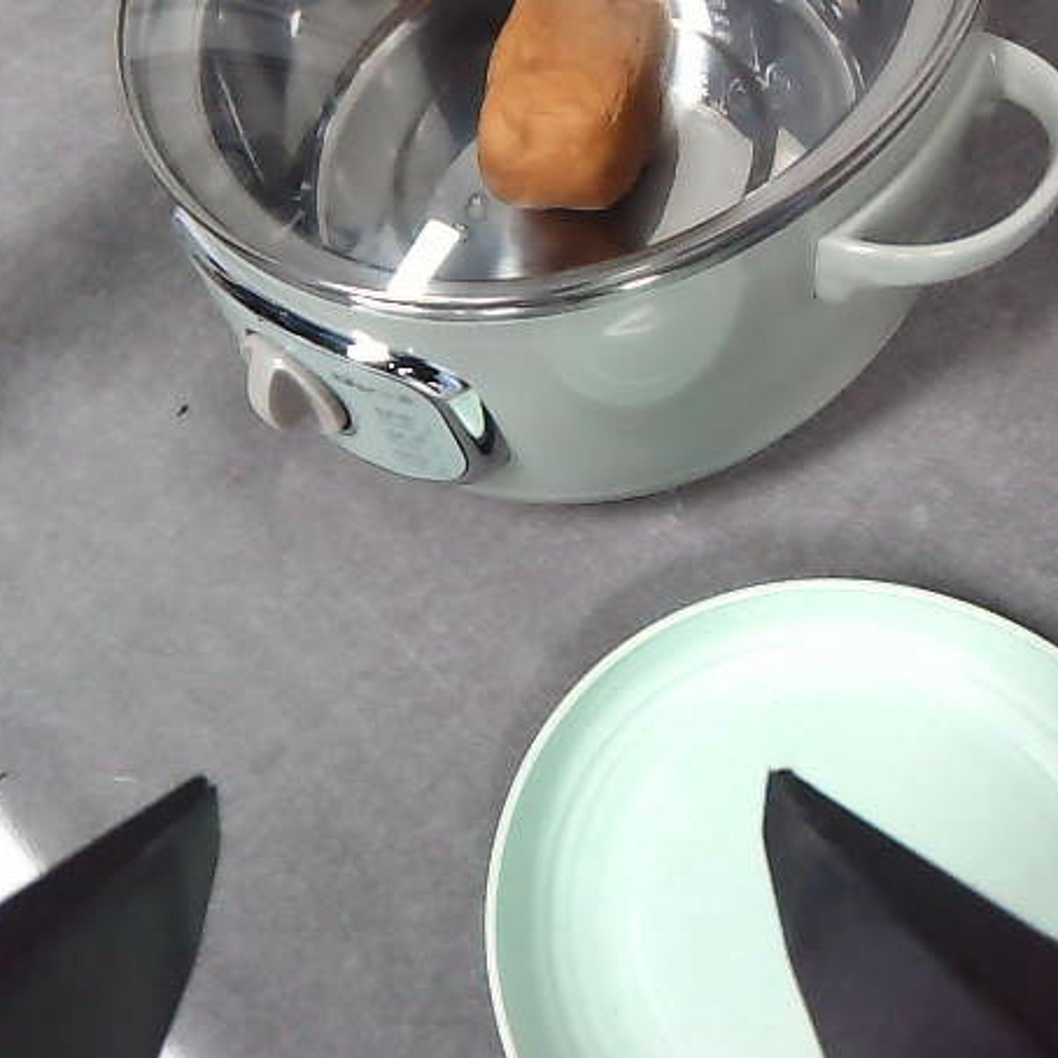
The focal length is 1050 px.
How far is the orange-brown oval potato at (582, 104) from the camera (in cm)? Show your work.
True size ≈ 5.6 cm
Opposite edges: (485, 104), (660, 104)
Size in the image = 660 - 485 = 175 px
Depth = focal length · true size / size in the image = 1050 · 5.6 / 175 = 33.6 cm
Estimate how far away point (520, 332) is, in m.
0.257
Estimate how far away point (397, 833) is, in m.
0.351
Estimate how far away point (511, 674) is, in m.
0.361
